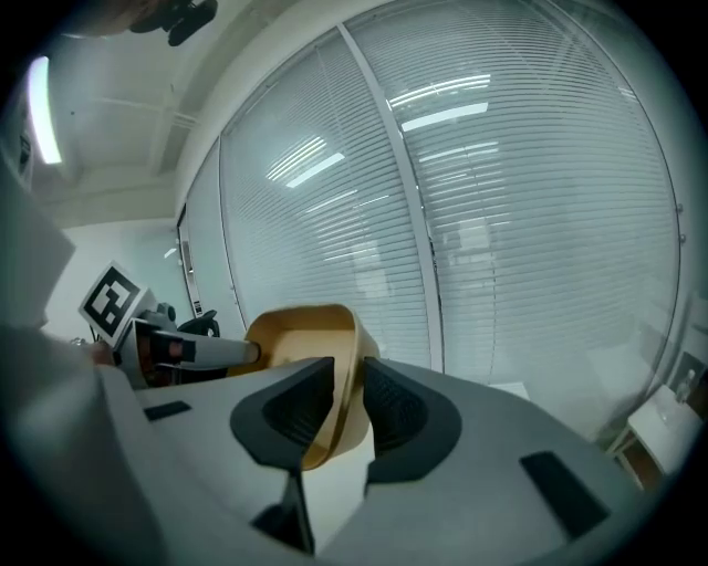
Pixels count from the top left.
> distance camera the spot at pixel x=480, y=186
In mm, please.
321 mm
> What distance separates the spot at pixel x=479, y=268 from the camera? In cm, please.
36 cm
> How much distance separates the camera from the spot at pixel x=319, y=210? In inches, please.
22 in
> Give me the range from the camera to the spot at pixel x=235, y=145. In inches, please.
29 in
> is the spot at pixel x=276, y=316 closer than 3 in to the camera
no
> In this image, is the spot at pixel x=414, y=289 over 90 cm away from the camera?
no
